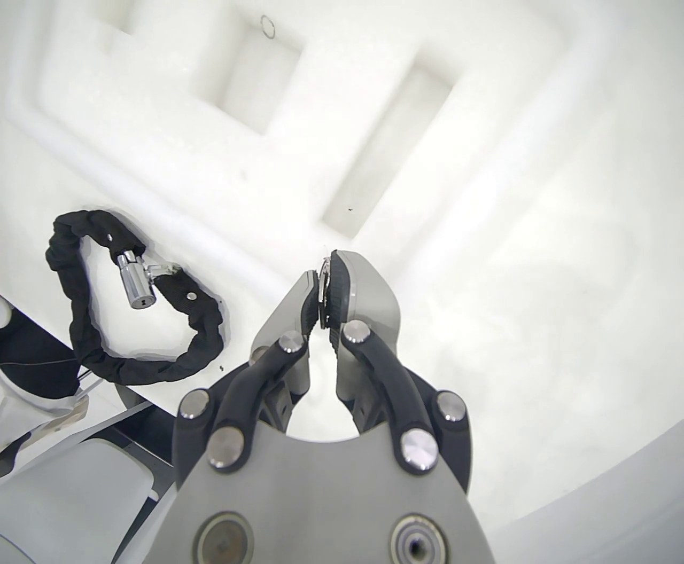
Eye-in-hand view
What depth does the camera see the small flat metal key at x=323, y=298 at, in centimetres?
Somewhere near 11.9 cm.
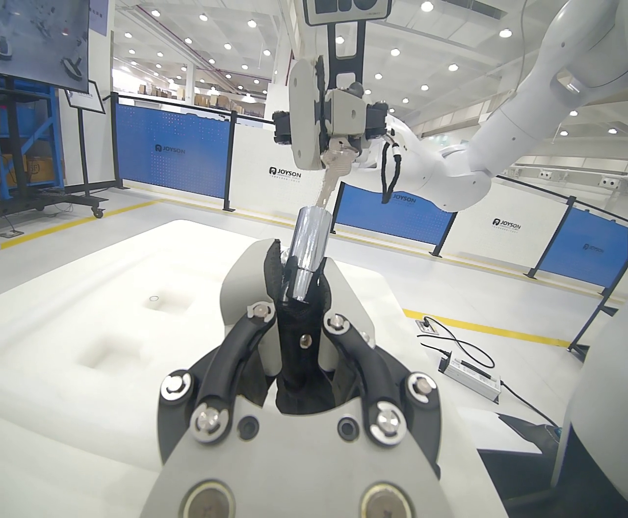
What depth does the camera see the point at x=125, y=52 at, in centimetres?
Somewhere near 365.7 cm.
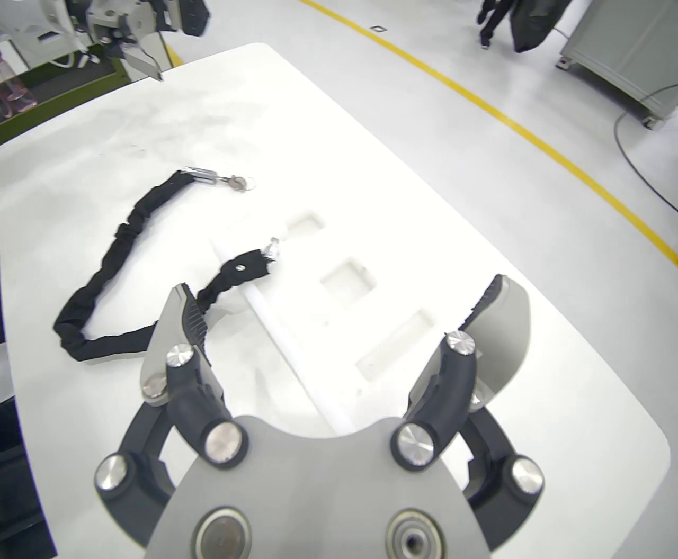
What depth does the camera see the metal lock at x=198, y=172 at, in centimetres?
Somewhere near 37.2 cm.
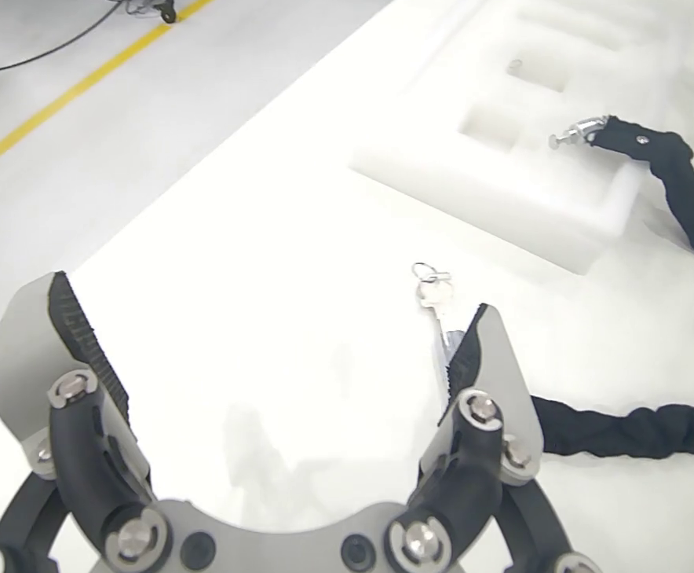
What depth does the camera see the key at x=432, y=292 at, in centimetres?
Somewhere near 28.2 cm.
